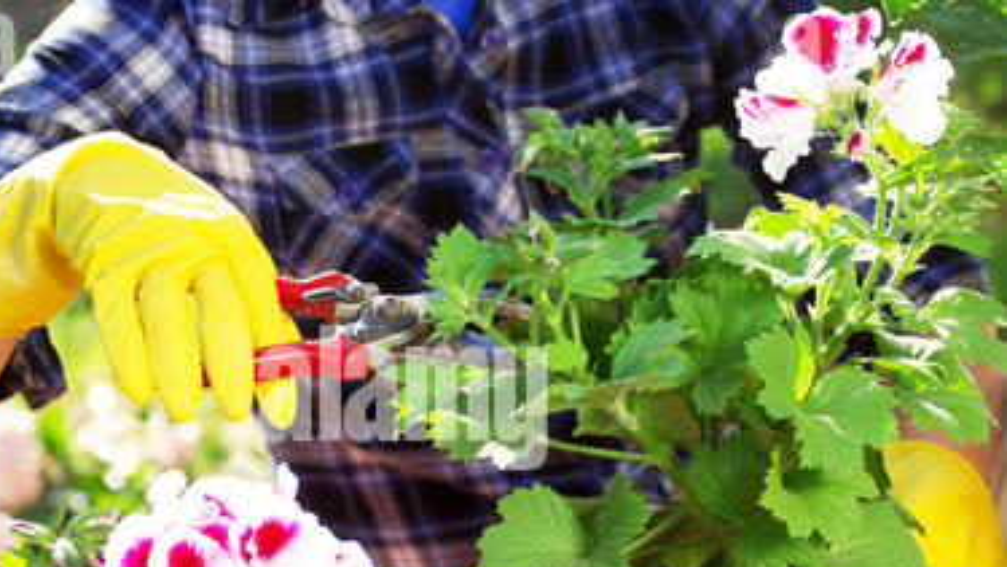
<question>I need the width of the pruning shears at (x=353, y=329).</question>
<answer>about 5.0 centimetres</answer>
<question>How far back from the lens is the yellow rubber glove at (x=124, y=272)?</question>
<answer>about 98.1 centimetres</answer>
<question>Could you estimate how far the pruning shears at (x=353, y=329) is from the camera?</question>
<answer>about 94.6 centimetres</answer>
